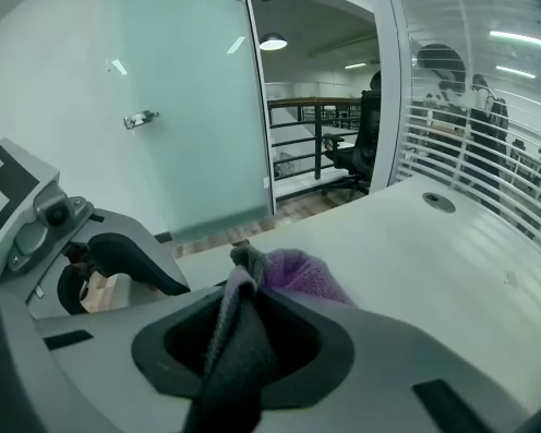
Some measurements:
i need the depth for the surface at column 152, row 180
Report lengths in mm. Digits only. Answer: 957
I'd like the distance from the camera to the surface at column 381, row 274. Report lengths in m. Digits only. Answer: 0.155
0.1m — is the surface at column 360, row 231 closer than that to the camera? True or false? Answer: false
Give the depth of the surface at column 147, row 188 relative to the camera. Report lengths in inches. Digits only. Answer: 38.1
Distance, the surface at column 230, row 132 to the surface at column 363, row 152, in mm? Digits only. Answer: 1007
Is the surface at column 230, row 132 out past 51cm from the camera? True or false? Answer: true
